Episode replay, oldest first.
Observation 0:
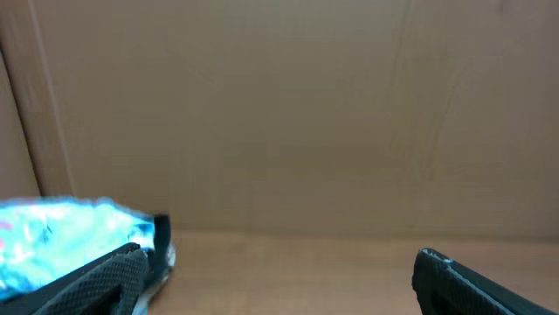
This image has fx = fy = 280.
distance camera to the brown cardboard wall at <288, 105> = 583 millimetres
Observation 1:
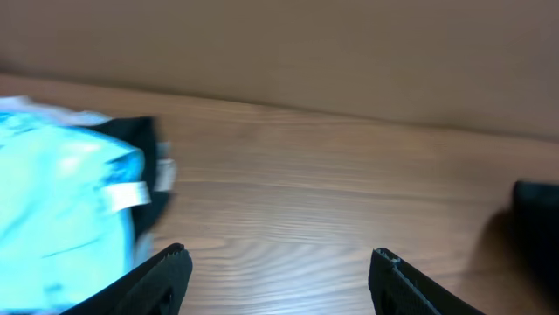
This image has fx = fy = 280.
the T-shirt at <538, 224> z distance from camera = 436 millimetres
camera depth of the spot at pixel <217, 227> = 400 millimetres
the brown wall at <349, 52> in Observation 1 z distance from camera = 419 millimetres
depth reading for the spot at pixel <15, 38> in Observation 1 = 421 millimetres
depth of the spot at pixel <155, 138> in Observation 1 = 351 millimetres
